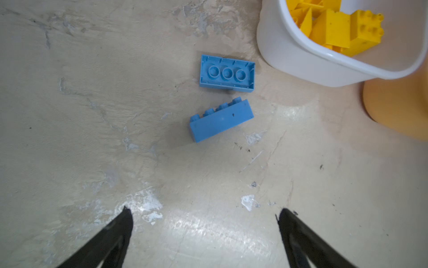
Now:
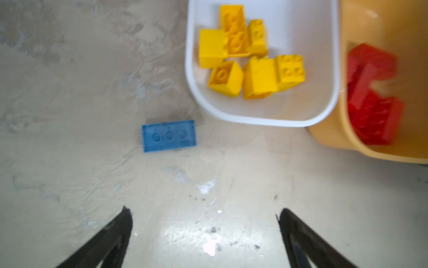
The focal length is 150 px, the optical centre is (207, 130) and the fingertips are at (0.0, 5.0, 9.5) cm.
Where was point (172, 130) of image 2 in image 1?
[231, 68]
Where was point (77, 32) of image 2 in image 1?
out of view
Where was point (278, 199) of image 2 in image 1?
[323, 170]
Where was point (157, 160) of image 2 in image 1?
[208, 98]
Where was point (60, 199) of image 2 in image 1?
[105, 114]
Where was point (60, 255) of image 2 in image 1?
[95, 171]
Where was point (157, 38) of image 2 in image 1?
out of view
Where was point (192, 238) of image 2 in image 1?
[231, 187]
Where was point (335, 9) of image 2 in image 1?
out of view
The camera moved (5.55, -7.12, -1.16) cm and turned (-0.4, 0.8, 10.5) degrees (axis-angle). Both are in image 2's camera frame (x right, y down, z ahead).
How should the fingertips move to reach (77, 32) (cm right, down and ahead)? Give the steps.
In image 1: out of view, so can't triangulate
Depth by eye ≈ 18.8 cm
Right of the camera ≈ -16.4 cm
Down from the camera ≈ -11.6 cm
From the fingertips = (right, down, depth) - fingertips = (-16.4, -11.6, 18.8) - (0.0, 5.0, 9.5) = (-16.4, -16.6, 9.3) cm
Is that point where the fingertips would close? no
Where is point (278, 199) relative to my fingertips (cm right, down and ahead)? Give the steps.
In image 1: (323, 170)
Lens distortion: small
Corrected for the turn = (323, 170) rotated by (0.4, -0.8, -10.5) degrees = (325, 147)
Parallax in y = 147 - 199 = -52 px
Pixels from centre = 147 - 130 = 17 px
Depth = (focal length · move down - pixels from centre · move ahead) / parallax = (150 · (-7.12) - 17 · (-1.16)) / (-52) = (-1068 - (-19.72)) / (-52) = -1048.28 / (-52) = 20.2 cm
Right of the camera ≈ 9.6 cm
Down from the camera ≈ 8.8 cm
From the fingertips = (right, down, depth) - fingertips = (9.6, 8.8, 20.2) - (0.0, 5.0, 9.5) = (9.6, 3.8, 10.7) cm
Is that point where the fingertips would close? no
